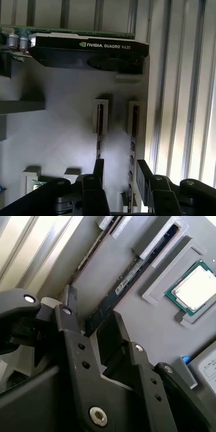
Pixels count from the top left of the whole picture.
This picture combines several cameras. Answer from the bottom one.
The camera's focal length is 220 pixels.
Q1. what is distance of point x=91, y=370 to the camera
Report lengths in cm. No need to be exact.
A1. Approximately 8 centimeters

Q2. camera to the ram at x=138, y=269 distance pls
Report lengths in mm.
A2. Approximately 169 millimeters

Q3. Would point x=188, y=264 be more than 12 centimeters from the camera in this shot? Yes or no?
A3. Yes

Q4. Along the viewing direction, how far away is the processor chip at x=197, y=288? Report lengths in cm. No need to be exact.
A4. Approximately 19 centimeters

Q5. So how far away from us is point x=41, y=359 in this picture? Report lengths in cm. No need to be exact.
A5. Approximately 10 centimeters

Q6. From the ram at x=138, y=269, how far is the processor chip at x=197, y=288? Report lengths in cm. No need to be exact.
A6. Approximately 6 centimeters

